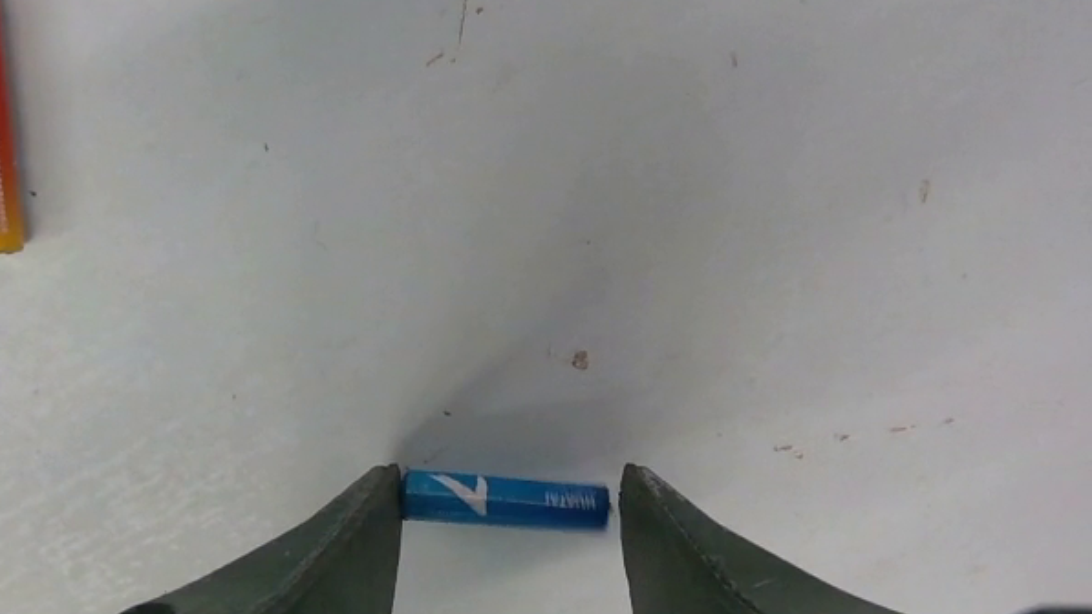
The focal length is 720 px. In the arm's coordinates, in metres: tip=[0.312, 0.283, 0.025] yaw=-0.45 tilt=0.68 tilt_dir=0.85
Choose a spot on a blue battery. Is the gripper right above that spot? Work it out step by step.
Blue battery: at (460, 497)
Where the gripper would land: (507, 476)
Gap right in the picture ≈ -0.011 m
Gap up in the picture ≈ -0.003 m
Picture right, in the arm's axes = (cos(yaw), sin(yaw)) = (cos(-0.45), sin(-0.45)) = (0.900, -0.435)
Picture up, in the arm's axes = (-sin(yaw), cos(yaw)) = (0.435, 0.900)
Move = gap right × picture right + gap up × picture up = -0.011 × (0.900, -0.435) + (-0.003) × (0.435, 0.900) = (-0.011, 0.002) m
Goal = tip + move = (0.312, 0.283) + (-0.011, 0.002) = (0.301, 0.285) m
Length of the move = √((-0.011)² + 0.002²) = 0.011 m
Lined up (within 0.02 m)? 0.011 < 0.02, so yes
